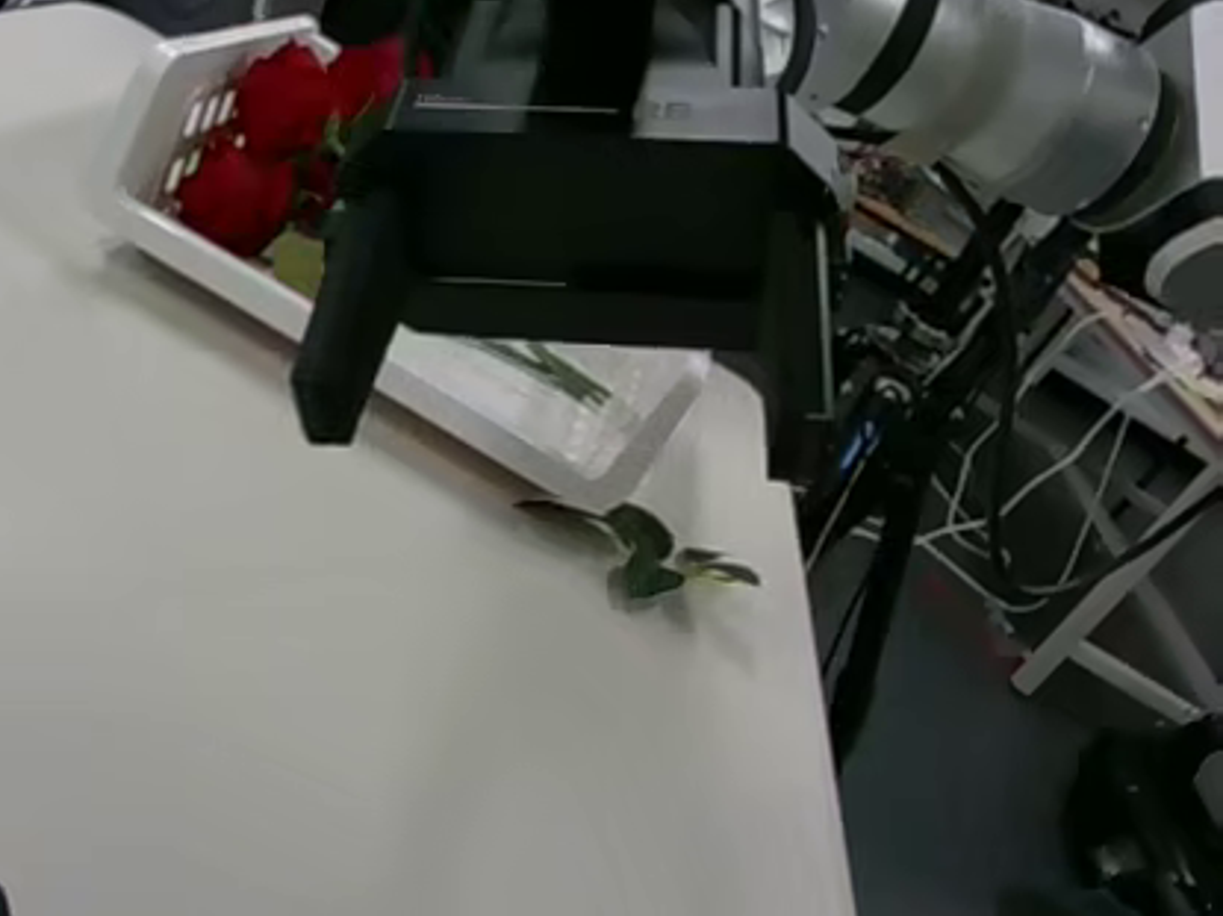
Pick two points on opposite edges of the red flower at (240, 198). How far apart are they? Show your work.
True size ≈ 6.3 cm
Edges: (193, 175), (285, 221)
Size in pixels = sqrt((285 - 193)^2 + (221 - 175)^2) = 103 px
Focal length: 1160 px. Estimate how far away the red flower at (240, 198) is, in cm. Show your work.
Distance = focal length * true size / size in pixels = 1160 * 6.3 / 103 = 71.0 cm
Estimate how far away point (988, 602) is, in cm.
294.2
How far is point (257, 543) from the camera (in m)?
0.529
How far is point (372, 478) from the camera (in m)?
0.622
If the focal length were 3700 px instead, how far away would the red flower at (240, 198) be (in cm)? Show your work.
Distance = focal length * true size / size in pixels = 3700 * 6.3 / 103 = 226.3 cm
